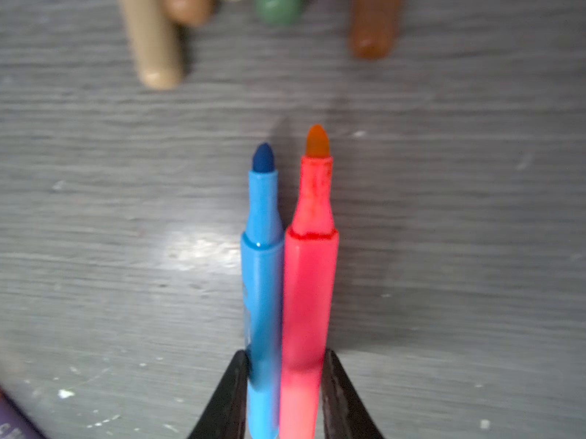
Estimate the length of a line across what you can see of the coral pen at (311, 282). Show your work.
True span: about 1.4 cm
Opposite edges: (283, 281), (333, 283)
Span in the image = sqrt((333 - 283)^2 + (283 - 281)^2) = 50 px
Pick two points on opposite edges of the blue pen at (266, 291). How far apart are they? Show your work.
True span: about 1.2 cm
Opposite edges: (244, 291), (282, 291)
Span in the image = 282 - 244 = 38 px
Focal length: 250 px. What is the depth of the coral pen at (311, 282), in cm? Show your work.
Depth = focal length * true span / span in the image = 250 * 1.4 / 50 = 7.0 cm
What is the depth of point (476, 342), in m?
0.089
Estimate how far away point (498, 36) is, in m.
0.055
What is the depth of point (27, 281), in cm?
10.9
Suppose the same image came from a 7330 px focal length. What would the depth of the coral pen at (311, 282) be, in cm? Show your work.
Depth = focal length * true span / span in the image = 7330 * 1.4 / 50 = 205.2 cm
